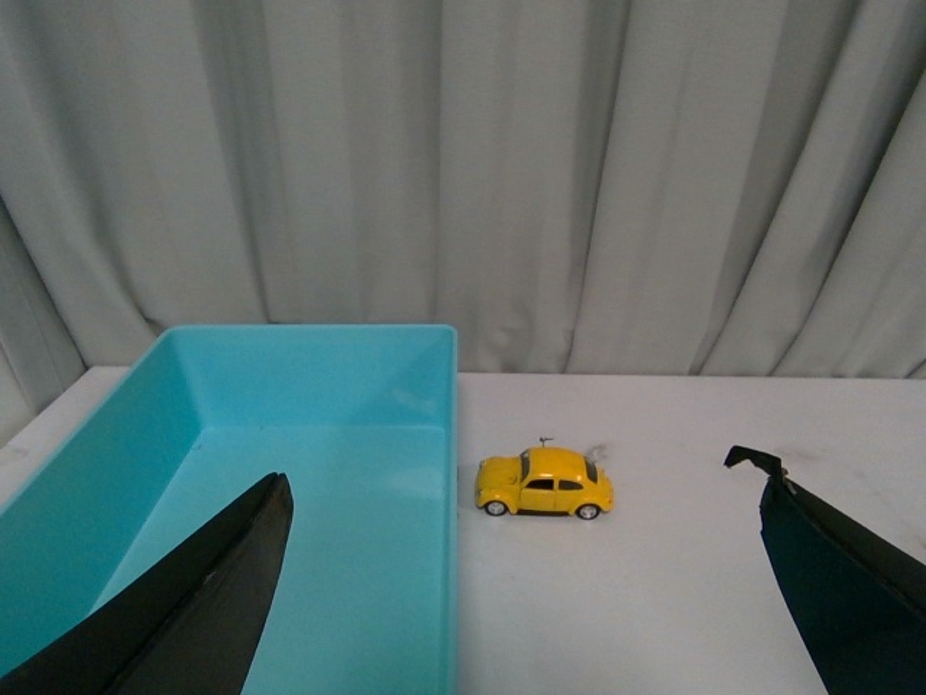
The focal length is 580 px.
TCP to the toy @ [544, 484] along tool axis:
244 mm
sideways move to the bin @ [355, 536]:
Left by 87 mm
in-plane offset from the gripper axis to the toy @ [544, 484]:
Right by 52 mm, then down by 225 mm
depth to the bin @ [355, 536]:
421 mm
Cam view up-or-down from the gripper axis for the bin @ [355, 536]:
Down
